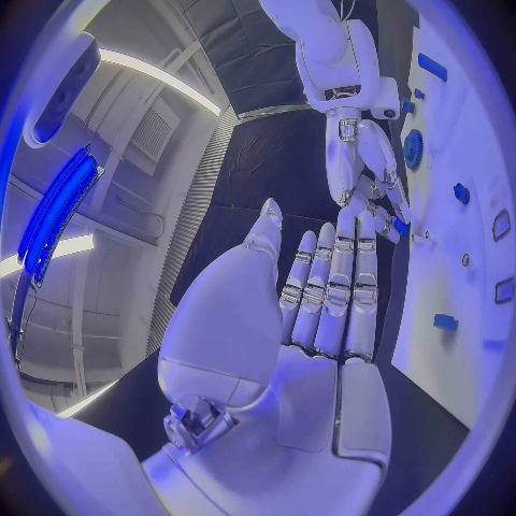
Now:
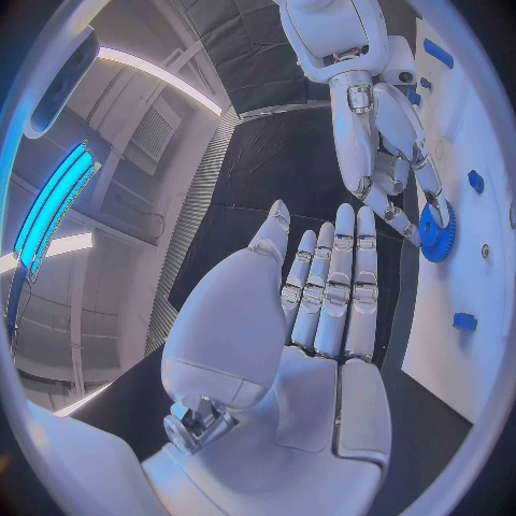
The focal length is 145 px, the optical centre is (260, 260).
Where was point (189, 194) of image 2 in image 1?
[189, 194]
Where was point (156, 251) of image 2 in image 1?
[156, 251]
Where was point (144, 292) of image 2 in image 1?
[145, 293]
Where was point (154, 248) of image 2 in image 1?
[154, 249]
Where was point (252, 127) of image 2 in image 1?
[251, 127]
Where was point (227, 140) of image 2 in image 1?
[227, 140]
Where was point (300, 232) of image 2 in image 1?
[300, 233]
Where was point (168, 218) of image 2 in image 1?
[168, 218]
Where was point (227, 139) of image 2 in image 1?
[226, 139]
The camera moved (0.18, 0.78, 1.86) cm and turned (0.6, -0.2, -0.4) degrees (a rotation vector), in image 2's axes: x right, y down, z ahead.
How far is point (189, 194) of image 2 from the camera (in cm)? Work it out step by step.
Same point in image 1: (189, 194)
Lens distortion: too large to triangulate
Depth by eye: about 134.9 cm
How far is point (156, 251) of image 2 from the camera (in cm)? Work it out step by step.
Same point in image 1: (156, 251)
Lens distortion: too large to triangulate
Depth by eye: about 139.8 cm
